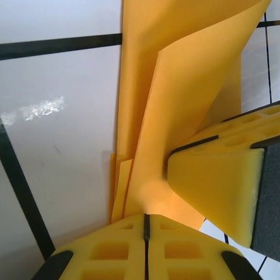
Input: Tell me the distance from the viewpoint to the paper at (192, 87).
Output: 3.9 inches
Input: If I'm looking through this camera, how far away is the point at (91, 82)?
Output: 3.1 inches
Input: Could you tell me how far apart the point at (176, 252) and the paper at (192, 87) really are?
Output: 2.6 inches
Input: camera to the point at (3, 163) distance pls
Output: 2.4 inches
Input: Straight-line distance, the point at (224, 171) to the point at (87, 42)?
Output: 2.5 inches
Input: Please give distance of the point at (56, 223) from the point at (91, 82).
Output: 1.9 inches
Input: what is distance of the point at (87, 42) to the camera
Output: 3.0 inches
